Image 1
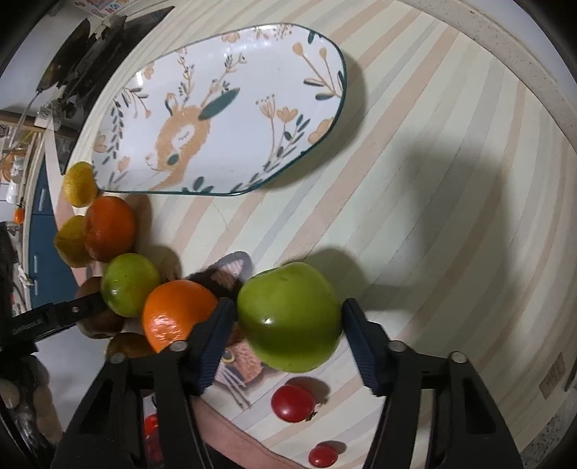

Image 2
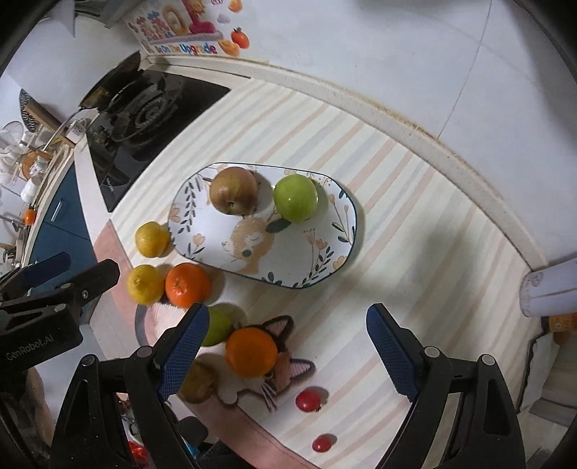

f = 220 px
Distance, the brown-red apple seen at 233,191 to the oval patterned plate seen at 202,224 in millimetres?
95 mm
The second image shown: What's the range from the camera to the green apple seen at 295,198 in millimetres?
259 mm
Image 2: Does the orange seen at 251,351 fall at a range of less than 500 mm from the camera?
yes
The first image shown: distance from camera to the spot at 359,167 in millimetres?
133 mm
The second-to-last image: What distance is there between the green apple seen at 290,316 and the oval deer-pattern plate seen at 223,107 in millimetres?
161 mm
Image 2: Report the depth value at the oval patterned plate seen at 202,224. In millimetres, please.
326 mm
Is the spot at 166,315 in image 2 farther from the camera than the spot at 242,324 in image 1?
yes
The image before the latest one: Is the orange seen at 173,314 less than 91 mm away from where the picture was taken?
no
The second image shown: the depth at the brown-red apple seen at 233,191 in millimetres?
266 mm
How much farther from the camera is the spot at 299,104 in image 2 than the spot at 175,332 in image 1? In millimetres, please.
256 mm
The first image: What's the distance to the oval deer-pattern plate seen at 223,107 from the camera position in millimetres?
149 mm
